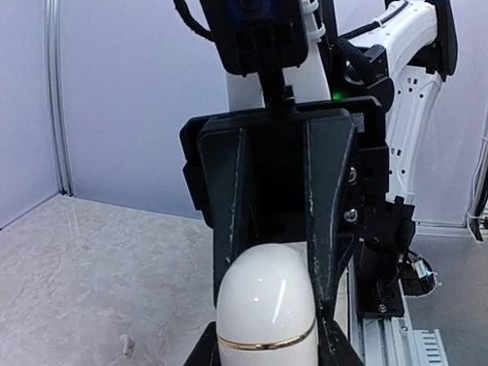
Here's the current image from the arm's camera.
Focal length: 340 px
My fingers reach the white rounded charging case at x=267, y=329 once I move 0.1 cm to the left, 2.5 cm up and 1.6 cm back.
